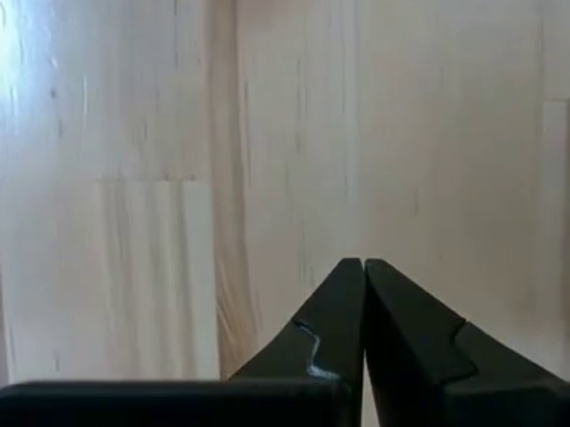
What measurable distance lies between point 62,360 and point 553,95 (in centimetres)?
17.4

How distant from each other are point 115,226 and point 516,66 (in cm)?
12.6

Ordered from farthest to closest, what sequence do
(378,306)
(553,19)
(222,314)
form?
(222,314), (553,19), (378,306)

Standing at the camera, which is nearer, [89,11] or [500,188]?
[500,188]

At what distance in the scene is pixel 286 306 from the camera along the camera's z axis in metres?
0.144

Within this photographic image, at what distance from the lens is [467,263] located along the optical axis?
0.122m

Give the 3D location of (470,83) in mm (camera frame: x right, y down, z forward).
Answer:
(45, -31, 116)

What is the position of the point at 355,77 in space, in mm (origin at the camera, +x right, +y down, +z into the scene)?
(19, -35, 127)

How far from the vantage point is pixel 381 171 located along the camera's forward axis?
12.8 cm

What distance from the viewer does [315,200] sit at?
0.446 ft

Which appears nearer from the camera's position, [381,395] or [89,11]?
[381,395]

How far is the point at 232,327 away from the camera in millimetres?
151

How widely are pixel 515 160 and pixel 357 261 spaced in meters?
0.047

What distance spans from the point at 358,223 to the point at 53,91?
11.0 centimetres

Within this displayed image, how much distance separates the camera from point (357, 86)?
0.127m

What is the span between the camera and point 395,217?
0.419 ft

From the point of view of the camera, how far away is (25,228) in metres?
0.179

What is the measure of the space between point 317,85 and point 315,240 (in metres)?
0.042

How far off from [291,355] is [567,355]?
8.6cm

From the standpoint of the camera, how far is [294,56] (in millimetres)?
133

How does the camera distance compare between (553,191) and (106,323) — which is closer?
(553,191)

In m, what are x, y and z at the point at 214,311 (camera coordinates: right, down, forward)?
(-0.021, 0.029, 0.153)

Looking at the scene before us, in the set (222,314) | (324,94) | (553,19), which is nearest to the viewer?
(553,19)
